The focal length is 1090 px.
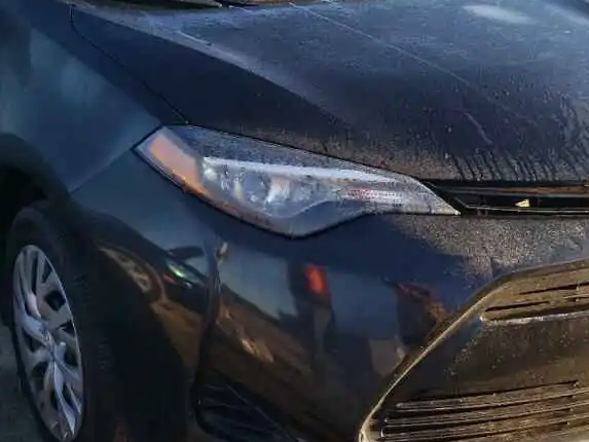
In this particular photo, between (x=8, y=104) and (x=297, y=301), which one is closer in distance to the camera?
(x=297, y=301)

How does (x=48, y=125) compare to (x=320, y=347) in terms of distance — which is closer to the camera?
(x=320, y=347)

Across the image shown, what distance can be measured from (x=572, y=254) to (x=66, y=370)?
1295mm

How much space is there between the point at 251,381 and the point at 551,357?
0.59m

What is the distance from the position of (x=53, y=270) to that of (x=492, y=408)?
1086 millimetres

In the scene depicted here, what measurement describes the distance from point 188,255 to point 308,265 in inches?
10.1

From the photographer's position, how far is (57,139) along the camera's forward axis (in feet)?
8.30

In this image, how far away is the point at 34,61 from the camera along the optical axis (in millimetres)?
2709

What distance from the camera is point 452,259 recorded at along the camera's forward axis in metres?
2.07

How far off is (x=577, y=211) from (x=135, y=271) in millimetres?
913

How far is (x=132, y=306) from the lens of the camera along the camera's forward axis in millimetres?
2300

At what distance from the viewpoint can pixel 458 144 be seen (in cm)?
226

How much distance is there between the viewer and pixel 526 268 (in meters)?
2.08

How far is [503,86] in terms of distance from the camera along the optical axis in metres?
2.47

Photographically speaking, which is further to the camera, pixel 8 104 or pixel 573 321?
pixel 8 104

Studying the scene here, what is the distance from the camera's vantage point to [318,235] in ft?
6.92

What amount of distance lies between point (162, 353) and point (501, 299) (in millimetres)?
700

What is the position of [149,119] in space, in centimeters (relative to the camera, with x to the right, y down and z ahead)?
(-31, -22, 232)

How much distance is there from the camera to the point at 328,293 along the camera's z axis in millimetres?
2068

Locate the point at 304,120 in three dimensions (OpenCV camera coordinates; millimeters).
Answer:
(21, -210, 2290)

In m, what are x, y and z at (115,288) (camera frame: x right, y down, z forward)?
(-0.38, 0.14, 2.34)
